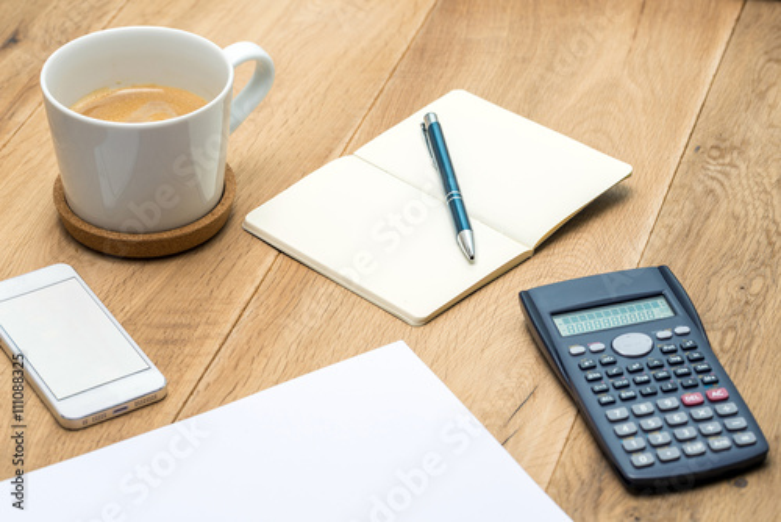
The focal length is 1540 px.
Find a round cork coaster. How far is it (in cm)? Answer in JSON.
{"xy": [149, 239], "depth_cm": 75.0}
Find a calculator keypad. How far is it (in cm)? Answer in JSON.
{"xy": [663, 399], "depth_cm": 68.4}
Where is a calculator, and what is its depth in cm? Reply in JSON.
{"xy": [645, 378], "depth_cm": 69.1}
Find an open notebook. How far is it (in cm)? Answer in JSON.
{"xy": [413, 216], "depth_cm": 78.5}
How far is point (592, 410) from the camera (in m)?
0.69
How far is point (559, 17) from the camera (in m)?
0.95
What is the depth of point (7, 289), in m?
0.72
